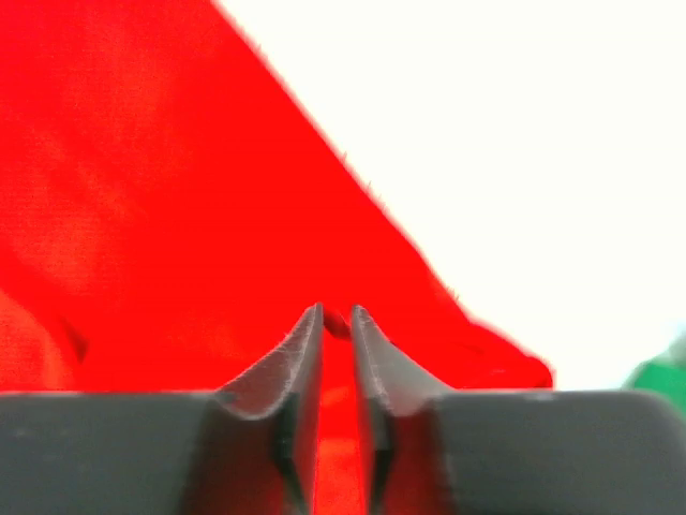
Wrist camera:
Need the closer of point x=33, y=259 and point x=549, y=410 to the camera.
point x=549, y=410

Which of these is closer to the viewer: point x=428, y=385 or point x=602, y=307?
point x=428, y=385

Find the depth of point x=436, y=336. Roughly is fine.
26 centimeters

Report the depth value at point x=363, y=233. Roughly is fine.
24 centimeters

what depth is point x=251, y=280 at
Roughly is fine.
22 centimeters

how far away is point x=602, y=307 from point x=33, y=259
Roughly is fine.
37 centimeters

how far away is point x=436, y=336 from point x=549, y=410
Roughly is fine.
24 centimeters

